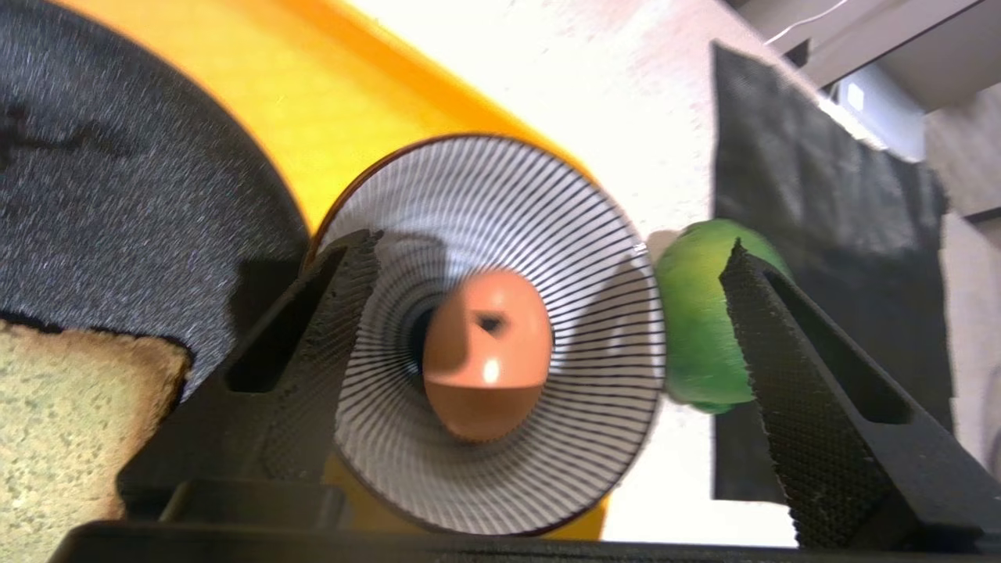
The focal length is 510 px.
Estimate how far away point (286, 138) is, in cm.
18.6
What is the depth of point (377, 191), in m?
0.138
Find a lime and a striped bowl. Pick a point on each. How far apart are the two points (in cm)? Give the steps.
Lime: at (695, 313), depth: about 20.4 cm
Striped bowl: at (600, 355), depth: about 17.3 cm
Gap in the image plane: about 4.6 cm
Depth gap = 20.4 - 17.3 = 3.1 cm
Straight-line distance = sqrt(gap in the image plane^2 + depth gap^2) = sqrt(4.6^2 + 3.1^2) = 5.5 cm
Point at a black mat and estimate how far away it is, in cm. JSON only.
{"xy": [814, 196], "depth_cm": 34.4}
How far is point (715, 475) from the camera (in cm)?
25.0
